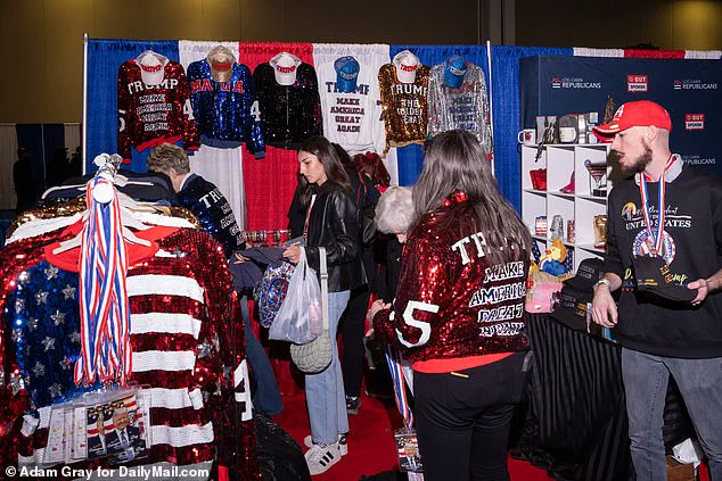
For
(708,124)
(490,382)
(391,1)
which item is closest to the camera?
(490,382)

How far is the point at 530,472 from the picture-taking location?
370 centimetres

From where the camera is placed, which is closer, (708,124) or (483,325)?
(483,325)

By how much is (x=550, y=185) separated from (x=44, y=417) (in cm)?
451

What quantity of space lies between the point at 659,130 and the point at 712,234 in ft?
1.39

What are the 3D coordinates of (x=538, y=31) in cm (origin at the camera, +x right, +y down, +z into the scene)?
(317, -375, 1280)

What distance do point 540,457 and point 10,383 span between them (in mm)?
2681

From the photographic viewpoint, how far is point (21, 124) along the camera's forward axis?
11.2 m

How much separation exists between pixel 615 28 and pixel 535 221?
335 inches

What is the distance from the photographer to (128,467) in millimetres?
2277

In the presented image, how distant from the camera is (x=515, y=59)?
21.6 ft

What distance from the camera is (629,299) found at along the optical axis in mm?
2721

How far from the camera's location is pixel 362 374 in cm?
478

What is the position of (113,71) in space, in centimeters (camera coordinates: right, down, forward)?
(-200, -137, 577)

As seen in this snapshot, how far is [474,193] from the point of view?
2.29 meters

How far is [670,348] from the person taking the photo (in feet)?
8.49

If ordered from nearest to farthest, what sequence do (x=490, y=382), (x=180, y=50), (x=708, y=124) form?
1. (x=490, y=382)
2. (x=180, y=50)
3. (x=708, y=124)

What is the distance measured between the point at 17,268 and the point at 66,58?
10450 mm

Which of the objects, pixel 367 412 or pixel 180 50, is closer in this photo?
pixel 367 412

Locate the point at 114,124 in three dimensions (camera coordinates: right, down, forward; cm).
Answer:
(-200, -94, 581)

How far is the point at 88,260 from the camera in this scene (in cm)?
211

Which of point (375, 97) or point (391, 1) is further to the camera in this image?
point (391, 1)

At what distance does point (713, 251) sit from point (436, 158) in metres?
1.08
